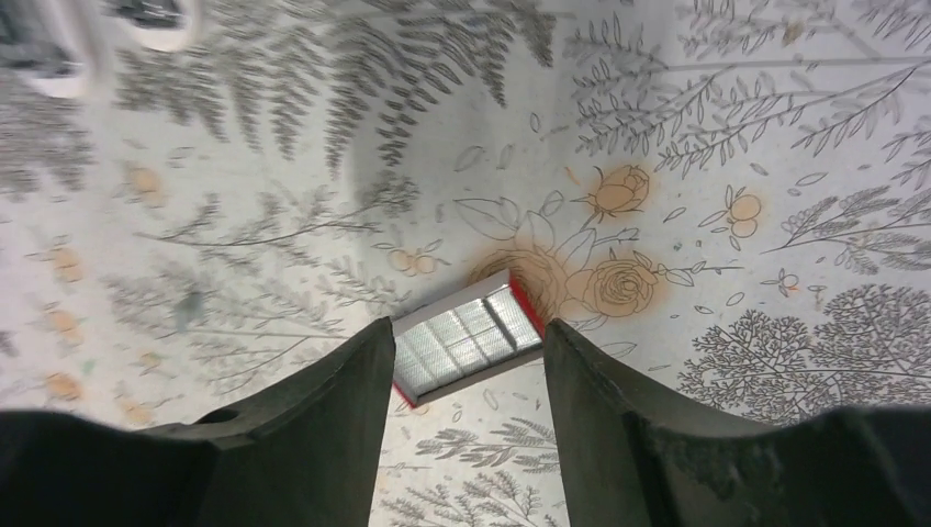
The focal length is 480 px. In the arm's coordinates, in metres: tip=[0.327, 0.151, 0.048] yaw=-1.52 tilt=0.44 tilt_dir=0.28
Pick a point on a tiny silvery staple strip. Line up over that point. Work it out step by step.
Tiny silvery staple strip: pixel (467, 337)
Where the gripper would land: (480, 267)
Gap right in the picture ~ -0.005 m
Gap up in the picture ~ -0.030 m
Picture right, in the arm's axes = (cos(yaw), sin(yaw)) = (cos(-1.52), sin(-1.52)) = (0.051, -0.999)
Picture up, in the arm's axes = (-sin(yaw), cos(yaw)) = (0.999, 0.051)
Move = gap right * picture right + gap up * picture up = -0.005 * (0.051, -0.999) + (-0.030) * (0.999, 0.051) = (-0.030, 0.003) m
Goal = tip + move = (0.327, 0.151) + (-0.030, 0.003) = (0.297, 0.154) m
Length of the move = sqrt((-0.030)**2 + 0.003**2) = 0.030 m
Lined up before moving (within 0.02 m)? 0.030 >= 0.02, so no
